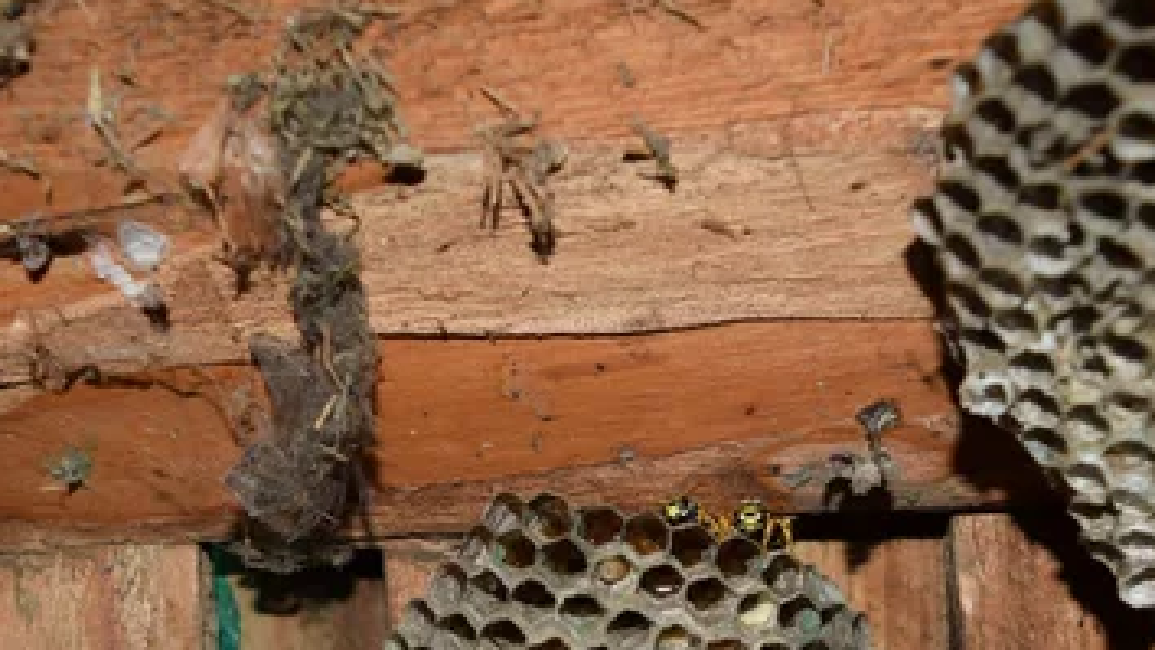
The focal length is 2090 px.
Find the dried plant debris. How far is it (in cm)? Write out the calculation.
Location: (321, 289)
Opposite edges: (301, 563), (334, 8)
Size in pixels = sqrt((334 - 301)^2 + (563 - 8)^2) = 556 px
True size: about 6.8 cm
Distance from the camera = focal length * true size / size in pixels = 2090 * 6.8 / 556 = 25.6 cm
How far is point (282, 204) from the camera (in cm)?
25.2
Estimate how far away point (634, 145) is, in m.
0.25
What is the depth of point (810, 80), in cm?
24.6
